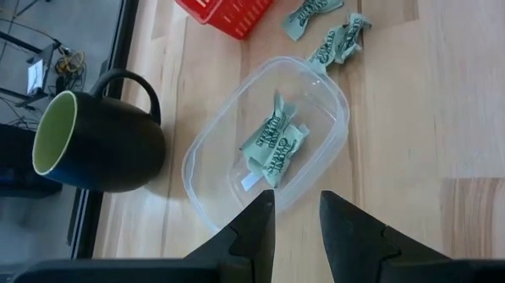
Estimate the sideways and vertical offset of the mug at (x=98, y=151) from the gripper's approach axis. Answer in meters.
0.174 meters to the left and 0.029 meters down
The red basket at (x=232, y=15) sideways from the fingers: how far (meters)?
0.052 meters to the left
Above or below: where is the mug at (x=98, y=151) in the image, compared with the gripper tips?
above
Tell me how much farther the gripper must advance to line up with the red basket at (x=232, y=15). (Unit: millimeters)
210 millimeters
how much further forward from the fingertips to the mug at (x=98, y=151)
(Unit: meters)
0.143 meters
